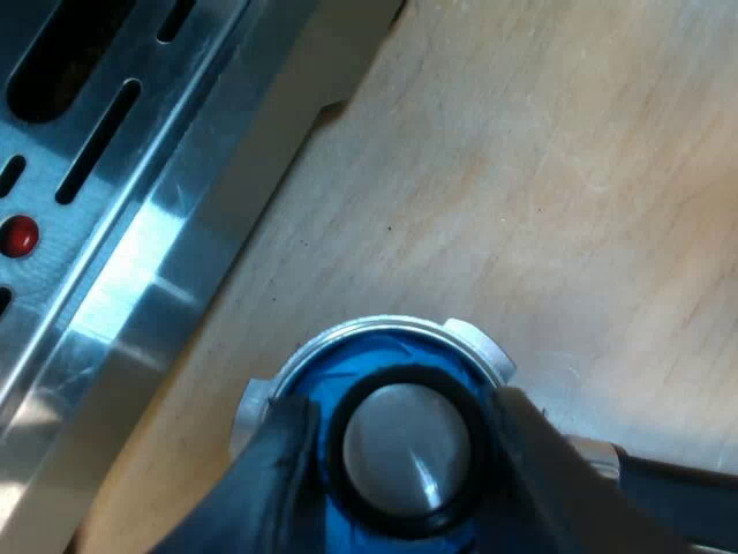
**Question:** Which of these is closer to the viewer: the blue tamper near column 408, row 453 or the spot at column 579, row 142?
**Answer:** the blue tamper near column 408, row 453

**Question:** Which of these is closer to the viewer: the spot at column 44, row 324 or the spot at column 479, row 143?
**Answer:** the spot at column 44, row 324

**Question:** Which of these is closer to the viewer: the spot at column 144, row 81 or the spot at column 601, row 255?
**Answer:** the spot at column 144, row 81

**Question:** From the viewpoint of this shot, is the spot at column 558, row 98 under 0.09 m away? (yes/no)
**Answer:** no

